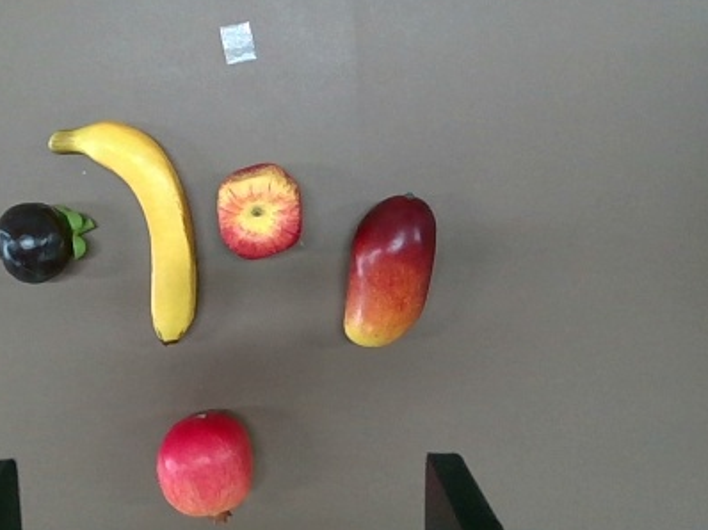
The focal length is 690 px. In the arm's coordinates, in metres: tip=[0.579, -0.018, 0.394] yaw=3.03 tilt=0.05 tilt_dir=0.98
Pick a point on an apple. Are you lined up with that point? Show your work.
Apple: at (258, 196)
Where the gripper would land: (268, 234)
Error right in the picture ≈ -0.007 m
Error up in the picture ≈ 0.027 m
Picture right, in the arm's axes = (cos(yaw), sin(yaw)) = (cos(3.03), sin(3.03)) = (-0.994, 0.111)
Picture up, in the arm's axes = (-sin(yaw), cos(yaw)) = (-0.111, -0.994)
Move = error right × picture right + error up × picture up = -0.007 × (-0.994, 0.111) + 0.027 × (-0.111, -0.994) = (0.004, -0.028) m
Goal = tip + move = (0.579, -0.018) + (0.004, -0.028) = (0.583, -0.046) m
Distance to move = √(0.004² + (-0.028)²) = 0.028 m
Lined up (within 0.02 m)? 0.028 ≥ 0.02, so no
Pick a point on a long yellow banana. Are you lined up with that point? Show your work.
Long yellow banana: at (116, 146)
Where the gripper would land: (268, 234)
Error right in the picture ≈ -0.116 m
Error up in the picture ≈ 0.064 m
Picture right, in the arm's axes = (cos(yaw), sin(yaw)) = (cos(3.03), sin(3.03)) = (-0.994, 0.111)
Picture up, in the arm's axes = (-sin(yaw), cos(yaw)) = (-0.111, -0.994)
Move = error right × picture right + error up × picture up = -0.116 × (-0.994, 0.111) + 0.064 × (-0.111, -0.994) = (0.108, -0.076) m
Goal = tip + move = (0.579, -0.018) + (0.108, -0.076) = (0.687, -0.094) m
Distance to move = √(0.108² + (-0.076)²) = 0.132 m
Lined up (within 0.02 m)? 0.132 ≥ 0.02, so no
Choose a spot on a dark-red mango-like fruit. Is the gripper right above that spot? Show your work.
Dark-red mango-like fruit: at (394, 244)
Where the gripper would land: (268, 234)
Error right in the picture ≈ 0.092 m
Error up in the picture ≈ -0.011 m
Picture right, in the arm's axes = (cos(yaw), sin(yaw)) = (cos(3.03), sin(3.03)) = (-0.994, 0.111)
Picture up, in the arm's axes = (-sin(yaw), cos(yaw)) = (-0.111, -0.994)
Move = error right × picture right + error up × picture up = 0.092 × (-0.994, 0.111) + (-0.011) × (-0.111, -0.994) = (-0.090, 0.021) m
Goal = tip + move = (0.579, -0.018) + (-0.090, 0.021) = (0.489, 0.003) m
Distance to move = √((-0.090)² + 0.021²) = 0.092 m
Lined up (within 0.02 m)? 0.092 ≥ 0.02, so no
